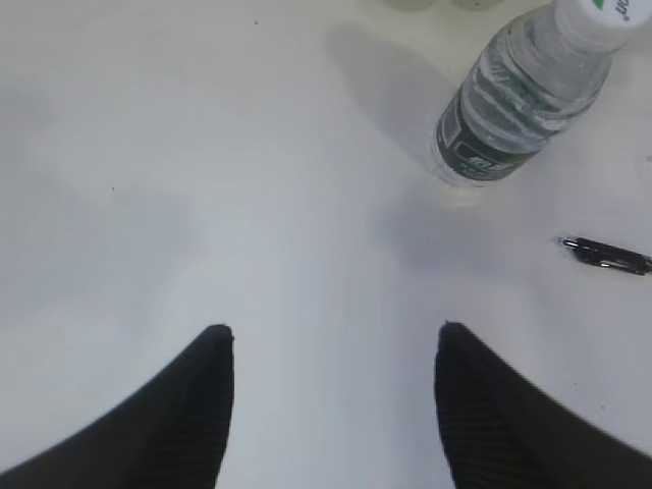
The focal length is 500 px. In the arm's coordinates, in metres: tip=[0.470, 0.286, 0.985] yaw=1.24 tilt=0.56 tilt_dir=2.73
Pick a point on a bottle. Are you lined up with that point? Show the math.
Bottle: pixel (540, 73)
Spot straight below the gripper: (312, 336)
Gap right in the picture ≈ 0.095 m
Gap up in the picture ≈ 0.118 m
Picture right, in the arm's axes = (cos(yaw), sin(yaw)) = (cos(1.24), sin(1.24)) = (0.325, 0.946)
Picture up, in the arm's axes = (-sin(yaw), cos(yaw)) = (-0.946, 0.325)
Move = gap right · picture right + gap up · picture up = 0.095 · (0.325, 0.946) + 0.118 · (-0.946, 0.325) = (-0.081, 0.128) m
Target = tip + move = (0.470, 0.286) + (-0.081, 0.128) = (0.389, 0.414) m
Distance to move = √((-0.081)² + 0.128²) = 0.151 m
Lined up (within 0.02 m)? 0.151 ≥ 0.02, so no
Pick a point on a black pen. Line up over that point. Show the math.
Black pen: pixel (594, 254)
Spot straight below the gripper: (312, 336)
Gap right in the picture ≈ 0.190 m
Gap up in the picture ≈ 0.058 m
Picture right, in the arm's axes = (cos(yaw), sin(yaw)) = (cos(1.24), sin(1.24)) = (0.325, 0.946)
Picture up, in the arm's axes = (-sin(yaw), cos(yaw)) = (-0.946, 0.325)
Move = gap right · picture right + gap up · picture up = 0.190 · (0.325, 0.946) + 0.058 · (-0.946, 0.325) = (0.007, 0.199) m
Target = tip + move = (0.470, 0.286) + (0.007, 0.199) = (0.477, 0.485) m
Distance to move = √(0.007² + 0.199²) = 0.199 m
Lined up before the move (within 0.02 m)? 0.199 ≥ 0.02, so no
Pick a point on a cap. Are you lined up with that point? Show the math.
Cap: pixel (601, 25)
Spot straight below the gripper: (312, 336)
Gap right in the picture ≈ 0.099 m
Gap up in the picture ≈ 0.118 m
Picture right, in the arm's axes = (cos(yaw), sin(yaw)) = (cos(1.24), sin(1.24)) = (0.325, 0.946)
Picture up, in the arm's axes = (-sin(yaw), cos(yaw)) = (-0.946, 0.325)
Move = gap right · picture right + gap up · picture up = 0.099 · (0.325, 0.946) + 0.118 · (-0.946, 0.325) = (-0.079, 0.132) m
Target = tip + move = (0.470, 0.286) + (-0.079, 0.132) = (0.391, 0.418) m
Distance to move = √((-0.079)² + 0.132²) = 0.154 m
Lined up (within 0.02 m)? 0.154 ≥ 0.02, so no
